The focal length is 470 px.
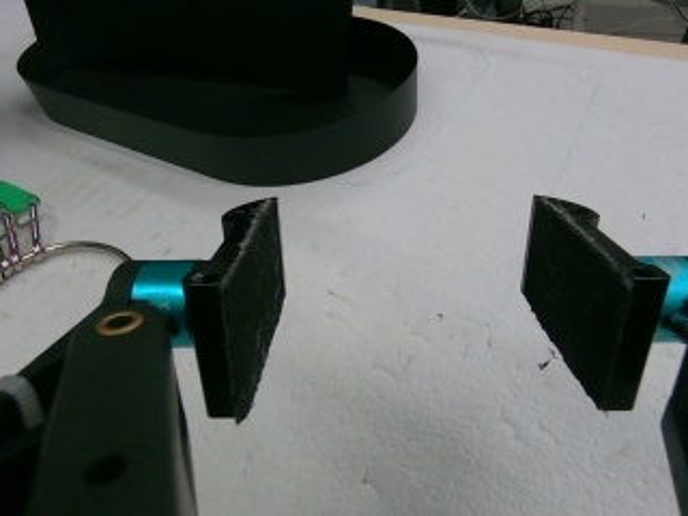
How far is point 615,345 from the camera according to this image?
0.073 metres

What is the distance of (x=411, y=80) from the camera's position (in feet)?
0.825

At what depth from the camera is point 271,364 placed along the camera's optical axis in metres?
0.171

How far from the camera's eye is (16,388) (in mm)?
70

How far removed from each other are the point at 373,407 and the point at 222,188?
149 millimetres

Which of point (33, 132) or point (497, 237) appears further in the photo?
point (33, 132)

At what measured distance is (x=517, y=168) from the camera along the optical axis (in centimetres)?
23.3

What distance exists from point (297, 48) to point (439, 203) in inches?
5.24

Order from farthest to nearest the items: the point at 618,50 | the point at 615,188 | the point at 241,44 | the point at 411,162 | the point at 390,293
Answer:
the point at 618,50
the point at 241,44
the point at 411,162
the point at 615,188
the point at 390,293

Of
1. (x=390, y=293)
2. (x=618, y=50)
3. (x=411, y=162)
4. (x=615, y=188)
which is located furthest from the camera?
(x=618, y=50)

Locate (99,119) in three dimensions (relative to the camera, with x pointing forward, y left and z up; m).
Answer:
(0.284, 0.145, 0.083)

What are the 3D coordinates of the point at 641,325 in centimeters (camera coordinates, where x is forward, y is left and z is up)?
(7.0, -4.7, -1.1)

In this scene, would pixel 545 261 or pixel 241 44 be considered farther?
pixel 241 44

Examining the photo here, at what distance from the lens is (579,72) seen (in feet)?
0.961

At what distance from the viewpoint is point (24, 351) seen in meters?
0.190

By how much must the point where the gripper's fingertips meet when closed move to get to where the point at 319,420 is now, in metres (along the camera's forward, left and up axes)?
(0.043, 0.023, -0.047)

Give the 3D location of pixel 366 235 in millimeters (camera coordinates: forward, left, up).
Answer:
(212, -11, 10)

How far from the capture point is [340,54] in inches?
11.02

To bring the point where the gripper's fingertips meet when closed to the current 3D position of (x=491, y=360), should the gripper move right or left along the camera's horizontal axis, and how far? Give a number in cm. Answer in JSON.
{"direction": "right", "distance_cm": 3.7}

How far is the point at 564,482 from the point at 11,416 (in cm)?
13.4

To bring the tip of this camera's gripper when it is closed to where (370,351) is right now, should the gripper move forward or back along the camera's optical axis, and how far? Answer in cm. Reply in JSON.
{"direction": "forward", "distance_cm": 5.8}

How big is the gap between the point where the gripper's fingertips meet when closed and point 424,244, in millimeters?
96

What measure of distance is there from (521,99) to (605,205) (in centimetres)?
10.2

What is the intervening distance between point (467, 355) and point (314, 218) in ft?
0.327

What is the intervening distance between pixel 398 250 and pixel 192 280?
13.5 centimetres

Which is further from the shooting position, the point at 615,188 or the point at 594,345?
the point at 615,188

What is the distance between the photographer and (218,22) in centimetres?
27.2
